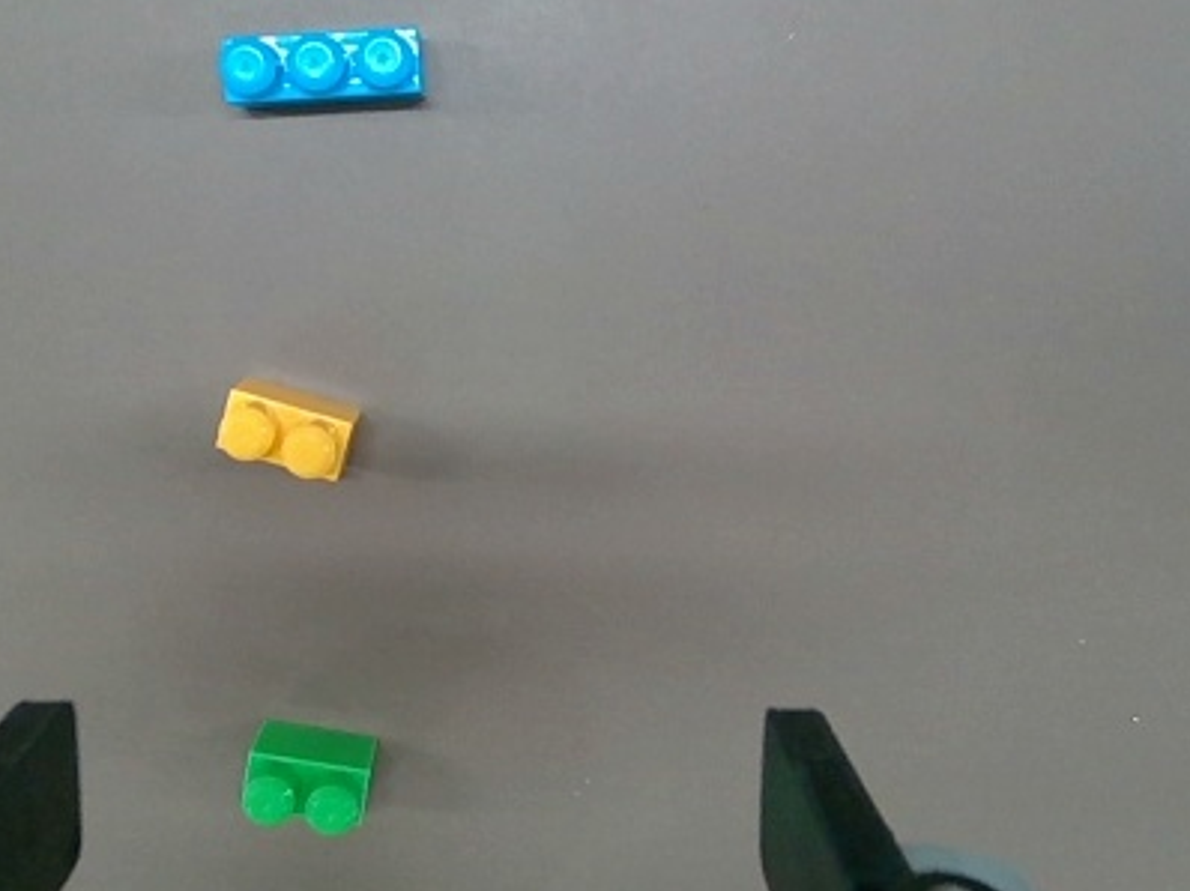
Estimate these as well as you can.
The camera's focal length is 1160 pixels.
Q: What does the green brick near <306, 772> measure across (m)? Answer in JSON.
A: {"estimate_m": 0.06}
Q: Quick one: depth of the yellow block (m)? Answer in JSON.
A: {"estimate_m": 0.56}
